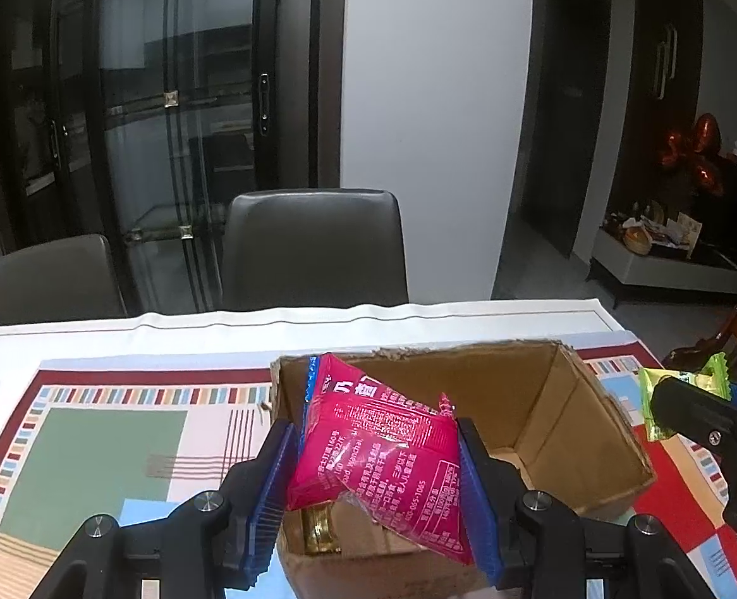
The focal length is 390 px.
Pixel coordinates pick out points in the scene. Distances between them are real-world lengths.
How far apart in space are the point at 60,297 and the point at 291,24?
1015mm

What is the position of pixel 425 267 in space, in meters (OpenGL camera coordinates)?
(0.201, 0.114, -1.379)

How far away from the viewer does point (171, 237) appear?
1.33m

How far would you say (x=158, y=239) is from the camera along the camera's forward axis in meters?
1.34

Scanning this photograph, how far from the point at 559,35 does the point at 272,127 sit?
8.705 feet

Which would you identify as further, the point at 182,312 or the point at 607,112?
the point at 607,112

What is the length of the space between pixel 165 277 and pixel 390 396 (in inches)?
62.27

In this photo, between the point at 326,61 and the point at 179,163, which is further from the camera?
the point at 179,163

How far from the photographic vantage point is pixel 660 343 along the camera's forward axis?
67.39 inches

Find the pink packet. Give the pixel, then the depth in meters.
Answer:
(383, 456), 0.094 meters

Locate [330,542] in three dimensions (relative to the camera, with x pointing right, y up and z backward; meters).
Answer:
(-0.032, -0.196, -0.270)

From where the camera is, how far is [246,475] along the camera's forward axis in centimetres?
8.2

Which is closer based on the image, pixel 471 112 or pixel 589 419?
pixel 589 419

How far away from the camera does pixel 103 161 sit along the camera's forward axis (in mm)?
1129

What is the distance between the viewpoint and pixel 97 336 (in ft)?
1.68

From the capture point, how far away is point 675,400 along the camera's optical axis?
0.10 meters

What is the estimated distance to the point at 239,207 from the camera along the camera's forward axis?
76.5 cm

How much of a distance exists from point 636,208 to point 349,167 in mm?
1941
